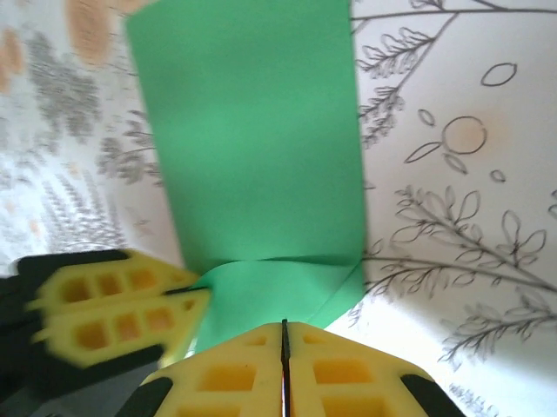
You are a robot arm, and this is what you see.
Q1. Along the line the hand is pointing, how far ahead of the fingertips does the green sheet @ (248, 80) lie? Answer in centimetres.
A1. Approximately 4.9 cm.

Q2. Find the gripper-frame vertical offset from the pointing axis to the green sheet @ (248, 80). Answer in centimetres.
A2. 6.3 cm up.

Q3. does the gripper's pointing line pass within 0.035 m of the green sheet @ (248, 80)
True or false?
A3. False.

